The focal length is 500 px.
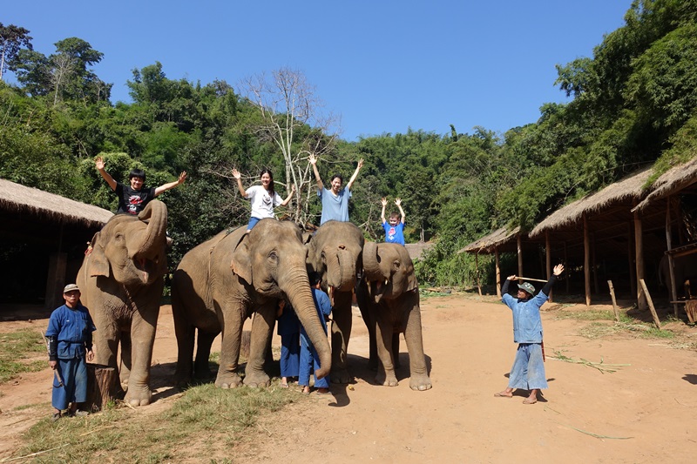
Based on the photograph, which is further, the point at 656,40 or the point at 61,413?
the point at 656,40

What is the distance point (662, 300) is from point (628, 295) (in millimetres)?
3685

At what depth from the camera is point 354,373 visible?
816 cm

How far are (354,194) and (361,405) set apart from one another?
42.4 meters

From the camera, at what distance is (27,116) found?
116 feet

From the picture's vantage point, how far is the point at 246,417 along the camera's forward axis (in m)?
5.64

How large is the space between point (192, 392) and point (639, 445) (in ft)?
17.7

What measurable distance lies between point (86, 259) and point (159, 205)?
1.97m

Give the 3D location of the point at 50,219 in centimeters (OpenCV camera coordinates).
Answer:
(-994, -41, 1666)

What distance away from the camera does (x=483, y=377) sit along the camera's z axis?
25.6ft

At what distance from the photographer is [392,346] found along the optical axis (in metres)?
8.20

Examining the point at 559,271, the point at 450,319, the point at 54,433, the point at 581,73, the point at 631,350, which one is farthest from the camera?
the point at 581,73

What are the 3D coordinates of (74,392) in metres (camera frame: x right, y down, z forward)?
(-3.25, 1.90, 5.90)

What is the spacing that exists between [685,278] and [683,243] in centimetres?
139

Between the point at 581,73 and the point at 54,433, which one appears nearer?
the point at 54,433

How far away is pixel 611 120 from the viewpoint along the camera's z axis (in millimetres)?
22141

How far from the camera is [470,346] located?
1089 centimetres

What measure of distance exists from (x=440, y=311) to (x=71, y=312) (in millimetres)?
14046

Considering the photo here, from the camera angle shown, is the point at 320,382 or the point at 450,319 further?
the point at 450,319

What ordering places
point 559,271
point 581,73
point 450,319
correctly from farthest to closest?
1. point 581,73
2. point 450,319
3. point 559,271

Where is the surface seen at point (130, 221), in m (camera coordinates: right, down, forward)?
(-2.92, -0.14, 6.66)

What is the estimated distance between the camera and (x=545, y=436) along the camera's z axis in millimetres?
5305

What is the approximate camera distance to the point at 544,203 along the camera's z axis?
66.9ft
